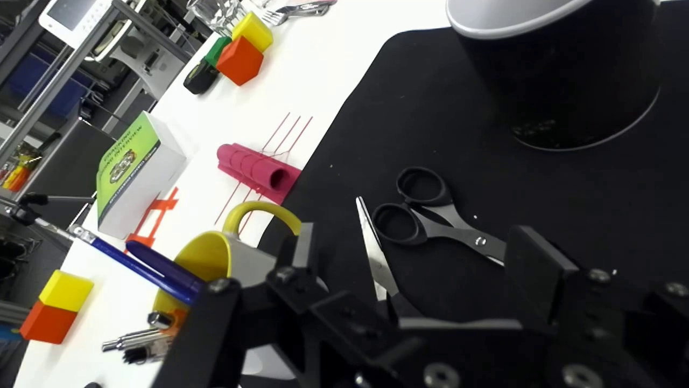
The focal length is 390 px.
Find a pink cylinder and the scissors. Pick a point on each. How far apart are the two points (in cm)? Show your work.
Pink cylinder: pixel (254, 165), depth ≈ 42.5 cm
Scissors: pixel (420, 179), depth ≈ 29.8 cm
Gap across the image ≈ 15.6 cm
Depth gap = 42.5 − 29.8 = 12.7 cm
Total distance = √(gap across the image² + depth gap²) = √(15.6² + 12.7²) = 20.1 cm
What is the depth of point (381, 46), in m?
0.436
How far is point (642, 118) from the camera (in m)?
0.223
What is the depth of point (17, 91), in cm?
333.8
